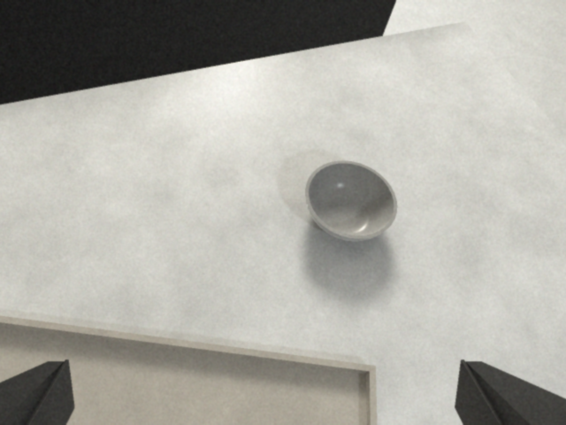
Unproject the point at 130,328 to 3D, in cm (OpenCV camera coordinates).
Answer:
(-11.2, 8.4, 39.9)

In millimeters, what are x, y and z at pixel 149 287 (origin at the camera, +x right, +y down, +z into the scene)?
(-103, 57, 419)

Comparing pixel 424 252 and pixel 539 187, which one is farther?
pixel 539 187

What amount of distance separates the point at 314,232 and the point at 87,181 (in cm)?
19.7

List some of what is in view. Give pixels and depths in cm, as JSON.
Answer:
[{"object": "bowl", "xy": [350, 200], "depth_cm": 49.2}]

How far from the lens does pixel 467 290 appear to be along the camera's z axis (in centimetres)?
46.6

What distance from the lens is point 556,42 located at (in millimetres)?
1759

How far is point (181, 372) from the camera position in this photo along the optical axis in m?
0.385

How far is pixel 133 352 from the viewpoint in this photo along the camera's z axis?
1.269ft

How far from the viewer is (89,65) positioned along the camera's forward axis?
66.9 cm

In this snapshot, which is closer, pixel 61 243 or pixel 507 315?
pixel 61 243

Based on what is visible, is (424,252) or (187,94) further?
(187,94)

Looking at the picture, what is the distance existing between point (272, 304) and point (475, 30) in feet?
5.126

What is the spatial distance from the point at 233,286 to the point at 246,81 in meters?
0.230

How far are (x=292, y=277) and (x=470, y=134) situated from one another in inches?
10.19

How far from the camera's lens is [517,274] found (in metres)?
0.484

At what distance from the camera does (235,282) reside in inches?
17.06

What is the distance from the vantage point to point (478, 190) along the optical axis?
0.529 m
